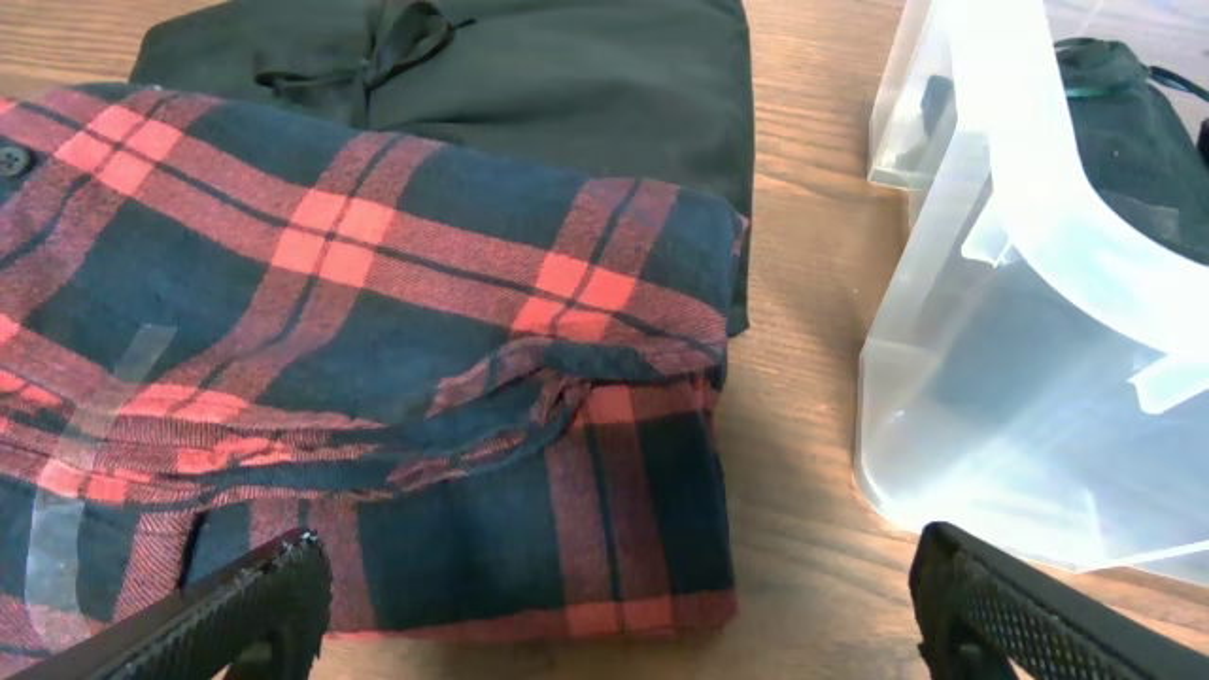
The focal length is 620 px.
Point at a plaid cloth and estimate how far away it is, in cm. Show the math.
Pixel: (425, 388)
Endpoints: (373, 133), (373, 633)
Size in pixels = 633 − 133 = 500 px
True size ≈ 15.4 cm
Distance from the camera = focal length × true size / size in pixels = 620 × 15.4 / 500 = 19.1 cm
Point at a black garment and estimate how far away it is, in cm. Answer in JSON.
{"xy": [594, 85], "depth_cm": 24.6}
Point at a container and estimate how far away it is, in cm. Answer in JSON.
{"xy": [1034, 397], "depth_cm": 12.0}
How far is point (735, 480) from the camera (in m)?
0.208
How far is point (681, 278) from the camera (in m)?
0.180
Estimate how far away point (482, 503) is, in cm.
16.6
